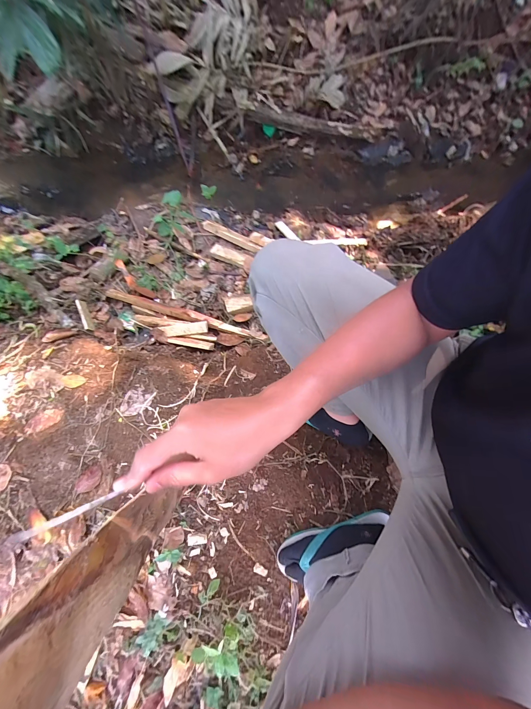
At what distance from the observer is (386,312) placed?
1.057 feet

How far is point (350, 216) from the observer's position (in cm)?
149.3

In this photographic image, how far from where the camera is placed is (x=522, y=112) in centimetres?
151.1

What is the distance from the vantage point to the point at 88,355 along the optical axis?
84.7 cm

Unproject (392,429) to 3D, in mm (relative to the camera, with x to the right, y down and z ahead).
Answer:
(197, 115, 415)

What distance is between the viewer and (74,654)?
207 mm

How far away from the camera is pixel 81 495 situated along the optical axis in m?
0.685

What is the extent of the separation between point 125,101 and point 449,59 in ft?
6.417

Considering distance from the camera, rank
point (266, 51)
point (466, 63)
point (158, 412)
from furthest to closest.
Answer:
point (266, 51)
point (466, 63)
point (158, 412)

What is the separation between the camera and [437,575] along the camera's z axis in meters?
0.300

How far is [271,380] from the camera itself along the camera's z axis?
803 millimetres

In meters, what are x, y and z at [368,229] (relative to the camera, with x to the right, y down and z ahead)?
(0.541, -0.653, 1.405)

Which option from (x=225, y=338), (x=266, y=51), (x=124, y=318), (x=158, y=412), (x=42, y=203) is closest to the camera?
(x=158, y=412)

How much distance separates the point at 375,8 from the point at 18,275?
1.841m

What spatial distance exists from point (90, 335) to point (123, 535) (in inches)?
34.27

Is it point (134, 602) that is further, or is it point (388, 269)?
point (388, 269)

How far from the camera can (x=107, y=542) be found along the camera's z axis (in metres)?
0.278

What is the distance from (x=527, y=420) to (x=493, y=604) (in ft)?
0.759

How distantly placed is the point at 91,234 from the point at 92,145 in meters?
1.140

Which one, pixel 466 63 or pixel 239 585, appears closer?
pixel 239 585

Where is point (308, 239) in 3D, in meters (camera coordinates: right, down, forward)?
(0.216, -0.585, 1.362)

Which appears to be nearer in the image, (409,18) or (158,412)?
(158,412)

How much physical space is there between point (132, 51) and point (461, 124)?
206.9cm
